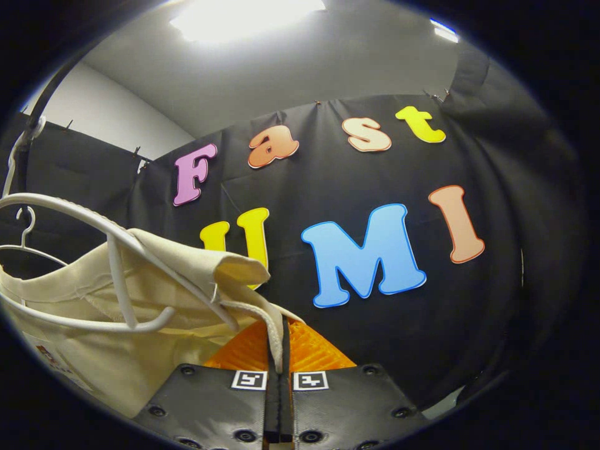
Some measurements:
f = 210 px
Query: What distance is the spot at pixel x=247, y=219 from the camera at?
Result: Close to 661mm.
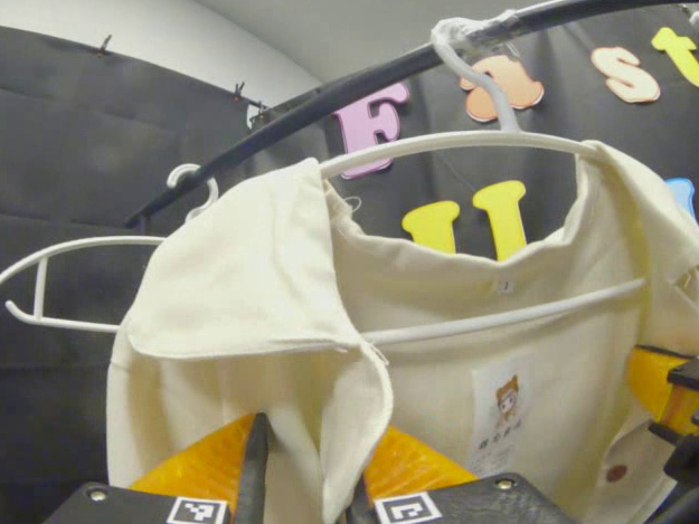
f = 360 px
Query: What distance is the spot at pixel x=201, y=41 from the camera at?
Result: Close to 1394mm.
